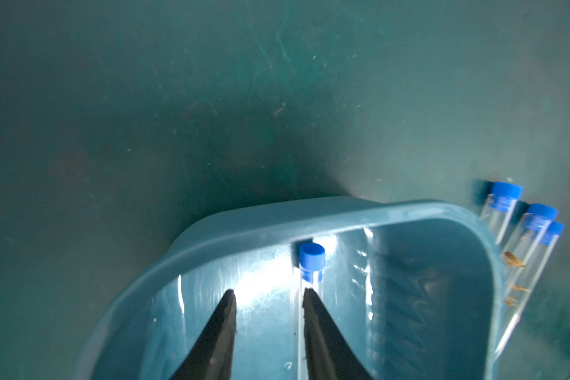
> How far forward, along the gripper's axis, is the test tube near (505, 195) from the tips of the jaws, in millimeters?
81 mm
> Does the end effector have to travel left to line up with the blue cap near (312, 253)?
no
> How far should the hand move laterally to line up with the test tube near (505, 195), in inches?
right: 7 in
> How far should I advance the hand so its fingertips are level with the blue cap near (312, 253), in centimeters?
3 cm
